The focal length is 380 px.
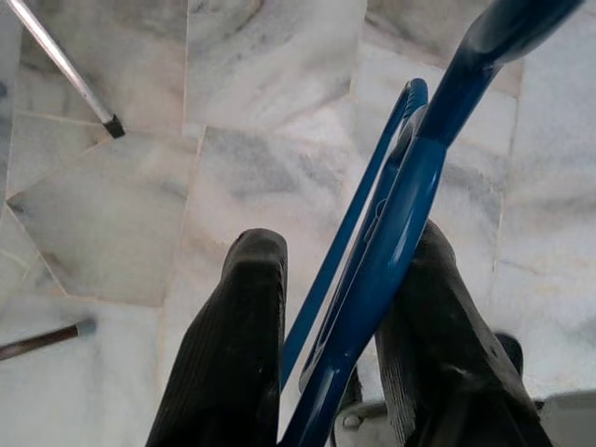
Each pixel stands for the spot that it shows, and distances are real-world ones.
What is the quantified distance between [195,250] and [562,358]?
0.652 m

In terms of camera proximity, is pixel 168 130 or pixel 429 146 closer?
pixel 429 146

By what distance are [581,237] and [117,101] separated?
2.832 feet

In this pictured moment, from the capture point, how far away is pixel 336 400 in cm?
6.9

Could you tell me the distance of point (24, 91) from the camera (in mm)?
681

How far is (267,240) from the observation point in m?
0.078

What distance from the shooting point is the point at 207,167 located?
26.23 inches

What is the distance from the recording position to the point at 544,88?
697mm

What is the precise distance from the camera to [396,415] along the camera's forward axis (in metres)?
0.061

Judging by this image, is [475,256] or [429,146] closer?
[429,146]

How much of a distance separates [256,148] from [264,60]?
0.555 ft

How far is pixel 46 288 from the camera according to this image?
25.13 inches

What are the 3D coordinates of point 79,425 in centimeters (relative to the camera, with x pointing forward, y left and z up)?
(61.4, 36.5, -32.6)

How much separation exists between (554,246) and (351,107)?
43.4 cm

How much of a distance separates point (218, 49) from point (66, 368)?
0.615m

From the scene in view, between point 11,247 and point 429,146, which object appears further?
point 11,247

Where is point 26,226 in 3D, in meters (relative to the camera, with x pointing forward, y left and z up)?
(0.650, 0.479, -0.003)

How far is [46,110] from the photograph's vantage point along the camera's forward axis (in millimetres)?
676

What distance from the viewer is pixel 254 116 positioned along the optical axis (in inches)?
26.73

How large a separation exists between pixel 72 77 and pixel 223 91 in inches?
9.39

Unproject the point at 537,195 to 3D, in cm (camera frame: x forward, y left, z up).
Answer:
(67.2, -41.9, 5.4)
